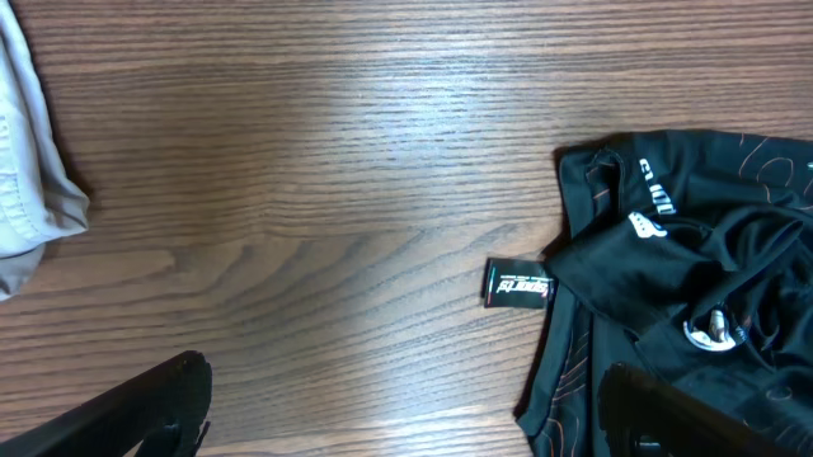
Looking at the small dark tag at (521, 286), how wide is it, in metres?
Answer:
I'd put it at 0.028 metres.
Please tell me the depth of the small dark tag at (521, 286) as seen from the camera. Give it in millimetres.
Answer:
Looks like 247 millimetres.
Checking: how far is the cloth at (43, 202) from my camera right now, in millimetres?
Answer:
I'd say 170 millimetres.
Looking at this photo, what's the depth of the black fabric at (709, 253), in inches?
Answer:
Looks like 8.8 inches.
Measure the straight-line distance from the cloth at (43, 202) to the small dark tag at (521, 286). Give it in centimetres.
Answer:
Best guess: 23.7 centimetres.
